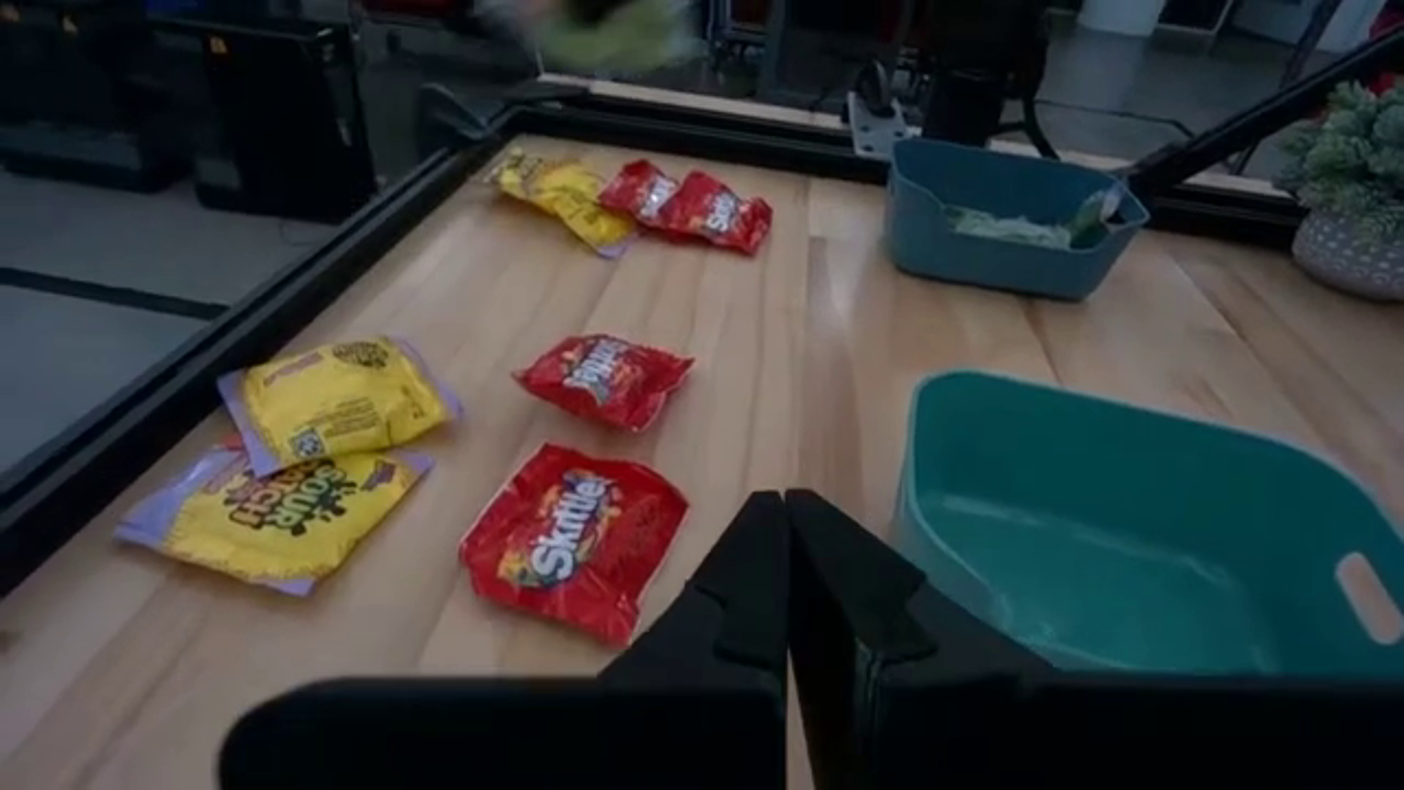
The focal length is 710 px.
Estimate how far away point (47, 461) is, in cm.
24.1
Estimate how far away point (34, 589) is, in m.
0.223
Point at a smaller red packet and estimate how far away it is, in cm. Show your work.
Position in the image: (604, 378)
Edge pixels: (538, 360), (667, 397)
Apparent size = sqrt((667 - 538)^2 + (397 - 360)^2) = 134 px
Real size: about 5.8 cm
Distance = focal length * real size / apparent size = 710 * 5.8 / 134 = 30.7 cm
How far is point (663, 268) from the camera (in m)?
0.435
